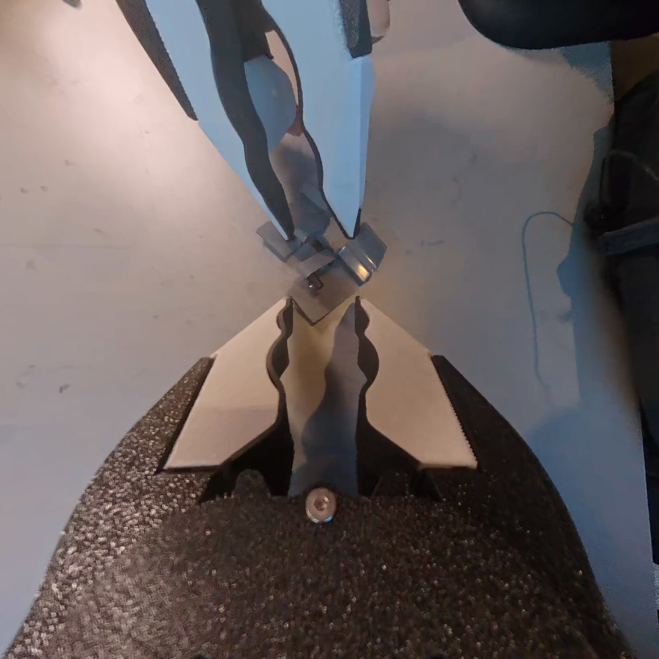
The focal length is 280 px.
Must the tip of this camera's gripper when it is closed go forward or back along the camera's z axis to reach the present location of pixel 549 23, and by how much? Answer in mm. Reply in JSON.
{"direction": "forward", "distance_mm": 41}

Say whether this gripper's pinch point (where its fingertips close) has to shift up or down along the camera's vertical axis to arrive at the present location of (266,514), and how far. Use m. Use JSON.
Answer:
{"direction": "down", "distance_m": 0.048}

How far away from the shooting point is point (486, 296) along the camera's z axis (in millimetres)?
168

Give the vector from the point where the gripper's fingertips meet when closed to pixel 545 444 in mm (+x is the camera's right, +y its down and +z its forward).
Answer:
(122, 79, 3)

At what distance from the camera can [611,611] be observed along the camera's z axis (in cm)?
14.2

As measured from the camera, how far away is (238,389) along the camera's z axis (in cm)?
8.2

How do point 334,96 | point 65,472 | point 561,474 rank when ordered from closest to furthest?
point 334,96 < point 65,472 < point 561,474

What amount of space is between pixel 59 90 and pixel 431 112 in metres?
0.233

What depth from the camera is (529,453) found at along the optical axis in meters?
0.065

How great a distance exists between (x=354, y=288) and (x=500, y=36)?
22.0cm

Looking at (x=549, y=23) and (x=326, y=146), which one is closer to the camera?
(x=326, y=146)

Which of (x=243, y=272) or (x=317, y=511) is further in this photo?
(x=243, y=272)

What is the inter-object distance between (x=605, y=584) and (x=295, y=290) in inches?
8.92

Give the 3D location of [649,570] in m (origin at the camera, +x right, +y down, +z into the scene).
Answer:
(0.171, 0.128, 0.147)

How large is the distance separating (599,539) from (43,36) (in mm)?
438

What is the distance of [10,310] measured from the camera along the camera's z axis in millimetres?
143

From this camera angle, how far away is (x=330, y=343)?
0.155 meters

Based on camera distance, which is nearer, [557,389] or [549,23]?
[557,389]

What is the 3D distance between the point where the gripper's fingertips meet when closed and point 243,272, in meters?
0.053

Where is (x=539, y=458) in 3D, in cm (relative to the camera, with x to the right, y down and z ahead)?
(11.6, 7.1, 15.4)

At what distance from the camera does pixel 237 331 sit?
0.152 m

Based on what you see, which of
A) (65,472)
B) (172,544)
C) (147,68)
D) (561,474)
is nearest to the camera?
(172,544)

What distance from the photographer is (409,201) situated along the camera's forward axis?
17.5cm

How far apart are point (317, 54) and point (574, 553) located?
141 millimetres

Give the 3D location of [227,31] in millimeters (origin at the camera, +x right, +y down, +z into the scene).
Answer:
(-37, -109, 101)

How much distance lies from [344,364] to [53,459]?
0.150 metres

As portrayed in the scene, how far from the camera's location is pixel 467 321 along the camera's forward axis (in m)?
0.165
